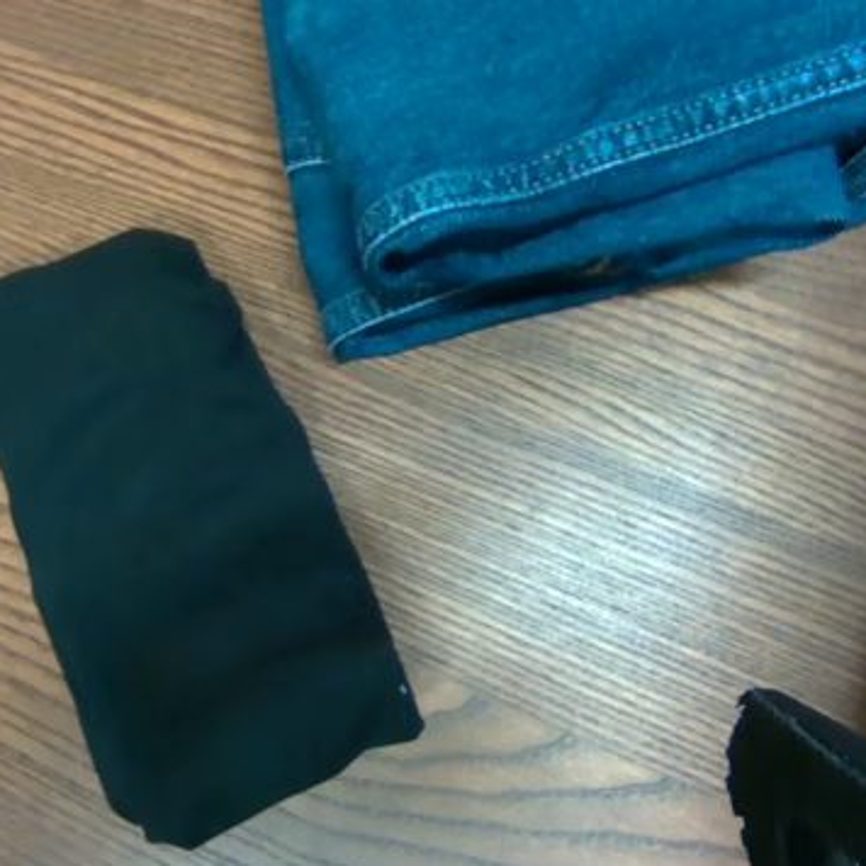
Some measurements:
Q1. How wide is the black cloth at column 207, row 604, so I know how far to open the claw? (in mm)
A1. Approx. 99 millimeters

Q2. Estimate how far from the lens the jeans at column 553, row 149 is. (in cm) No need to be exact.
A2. Approx. 22 centimeters

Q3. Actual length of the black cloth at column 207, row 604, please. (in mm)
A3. Approx. 185 millimeters

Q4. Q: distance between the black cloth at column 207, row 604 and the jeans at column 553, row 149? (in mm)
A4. Approx. 165 millimeters

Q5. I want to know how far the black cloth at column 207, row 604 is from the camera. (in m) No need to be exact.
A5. Approx. 0.24 meters

